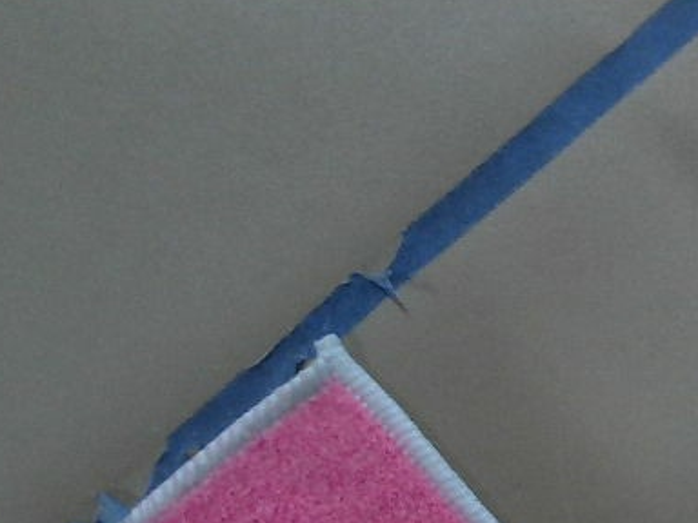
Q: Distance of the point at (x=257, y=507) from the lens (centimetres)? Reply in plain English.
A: Roughly 21.1 cm from the viewpoint.
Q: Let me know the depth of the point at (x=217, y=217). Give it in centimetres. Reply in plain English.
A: About 21.6 cm.
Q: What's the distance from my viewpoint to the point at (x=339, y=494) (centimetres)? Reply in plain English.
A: Close to 20.6 cm.
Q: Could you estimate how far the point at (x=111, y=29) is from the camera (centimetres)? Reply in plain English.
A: About 22.1 cm from the camera.
